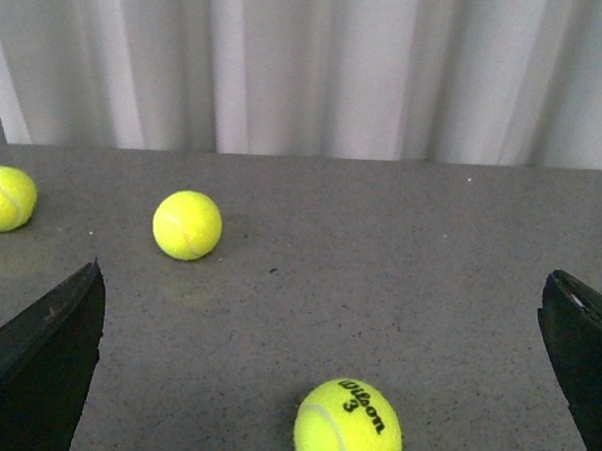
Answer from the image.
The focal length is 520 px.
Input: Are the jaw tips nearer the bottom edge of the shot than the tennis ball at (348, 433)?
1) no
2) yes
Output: 1
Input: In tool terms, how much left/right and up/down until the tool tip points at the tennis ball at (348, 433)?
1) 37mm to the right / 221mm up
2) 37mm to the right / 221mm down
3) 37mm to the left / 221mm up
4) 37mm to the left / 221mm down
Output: 2
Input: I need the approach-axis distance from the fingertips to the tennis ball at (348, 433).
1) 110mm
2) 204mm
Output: 1
